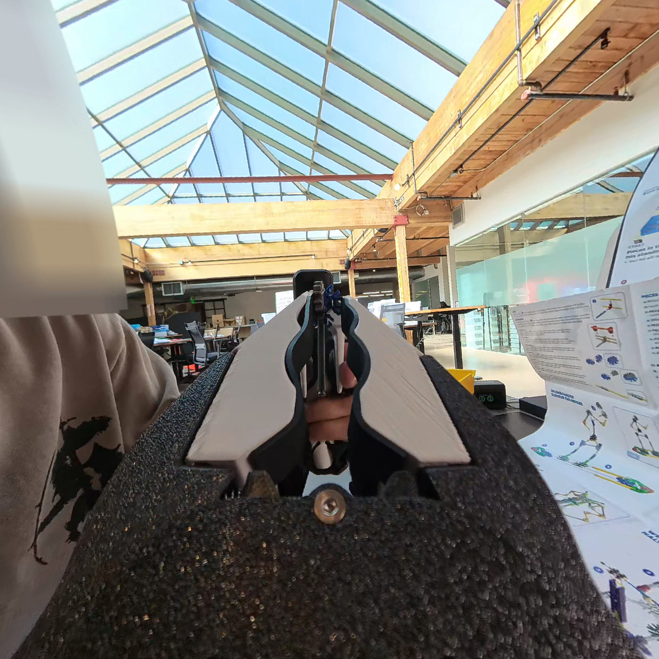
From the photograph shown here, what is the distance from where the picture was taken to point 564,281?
3.955 metres

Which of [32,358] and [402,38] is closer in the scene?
[32,358]

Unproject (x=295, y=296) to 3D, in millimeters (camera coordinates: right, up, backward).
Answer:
(-38, 37, -309)

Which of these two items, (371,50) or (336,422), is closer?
(336,422)

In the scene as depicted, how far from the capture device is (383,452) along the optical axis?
0.068 metres

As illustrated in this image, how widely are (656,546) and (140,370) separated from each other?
591mm

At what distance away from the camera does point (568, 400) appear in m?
0.436

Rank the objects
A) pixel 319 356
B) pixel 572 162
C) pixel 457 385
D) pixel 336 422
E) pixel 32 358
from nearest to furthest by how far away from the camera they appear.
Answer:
1. pixel 457 385
2. pixel 319 356
3. pixel 336 422
4. pixel 32 358
5. pixel 572 162

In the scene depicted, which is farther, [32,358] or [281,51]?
[281,51]

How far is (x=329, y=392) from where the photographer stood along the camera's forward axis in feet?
0.737

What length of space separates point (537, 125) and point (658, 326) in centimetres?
545.0

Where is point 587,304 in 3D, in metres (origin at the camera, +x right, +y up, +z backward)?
(0.329, 0.032, -0.352)

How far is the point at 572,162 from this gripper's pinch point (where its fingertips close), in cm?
524.2

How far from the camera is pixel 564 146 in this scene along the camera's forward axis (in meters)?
3.746

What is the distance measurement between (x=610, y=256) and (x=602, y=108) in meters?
4.749

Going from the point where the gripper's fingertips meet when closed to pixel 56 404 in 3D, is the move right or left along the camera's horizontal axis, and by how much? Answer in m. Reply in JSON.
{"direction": "left", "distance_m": 0.260}

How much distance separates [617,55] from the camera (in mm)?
2958

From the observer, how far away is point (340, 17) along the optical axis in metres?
3.802

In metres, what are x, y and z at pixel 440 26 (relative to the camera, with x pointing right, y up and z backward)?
(1.393, 3.809, -3.480)

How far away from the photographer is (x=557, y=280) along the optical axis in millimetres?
4056

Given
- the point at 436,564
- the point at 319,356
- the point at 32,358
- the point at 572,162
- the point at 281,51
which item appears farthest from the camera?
the point at 281,51

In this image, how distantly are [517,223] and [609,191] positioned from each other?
136.2cm

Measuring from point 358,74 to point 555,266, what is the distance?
4269 mm

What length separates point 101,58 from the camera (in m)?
4.108

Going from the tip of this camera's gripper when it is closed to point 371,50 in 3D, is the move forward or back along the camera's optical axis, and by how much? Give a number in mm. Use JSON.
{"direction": "forward", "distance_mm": 3905}

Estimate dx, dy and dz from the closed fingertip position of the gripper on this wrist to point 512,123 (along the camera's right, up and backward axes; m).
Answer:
(2.584, 2.899, -3.749)

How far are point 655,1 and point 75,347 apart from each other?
4775 millimetres
